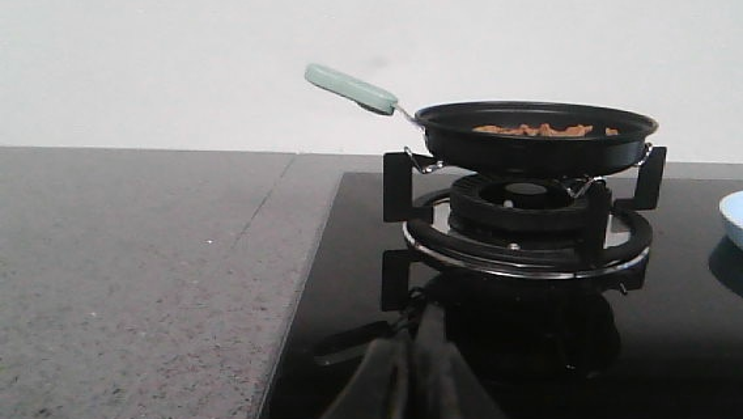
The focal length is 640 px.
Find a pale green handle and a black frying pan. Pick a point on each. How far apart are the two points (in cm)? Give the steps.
Pale green handle: pixel (370, 96), depth: about 43.0 cm
Black frying pan: pixel (597, 152), depth: about 38.4 cm
Gap in the image plane: about 14.5 cm
Depth gap = 43.0 - 38.4 = 4.6 cm
Distance = sqrt(gap in the image plane^2 + depth gap^2) = sqrt(14.5^2 + 4.6^2) = 15.2 cm
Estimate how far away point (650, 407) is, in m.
0.278
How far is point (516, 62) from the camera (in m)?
0.699
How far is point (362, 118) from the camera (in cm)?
71.7
